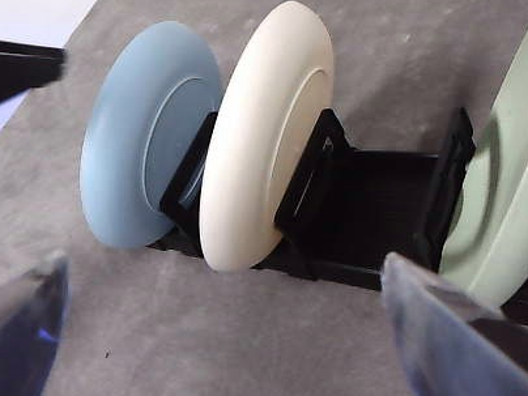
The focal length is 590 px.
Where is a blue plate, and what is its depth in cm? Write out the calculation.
Pixel: (161, 86)
Opposite edges: (103, 242), (186, 28)
Span in the image = √((186 - 103)² + (242 - 28)²) = 230 px
Real span ≈ 18.4 cm
Distance = focal length · real span / span in the image = 590 · 18.4 / 230 = 47.2 cm
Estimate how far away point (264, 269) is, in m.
0.486
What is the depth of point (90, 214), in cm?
44.8
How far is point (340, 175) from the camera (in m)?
0.484
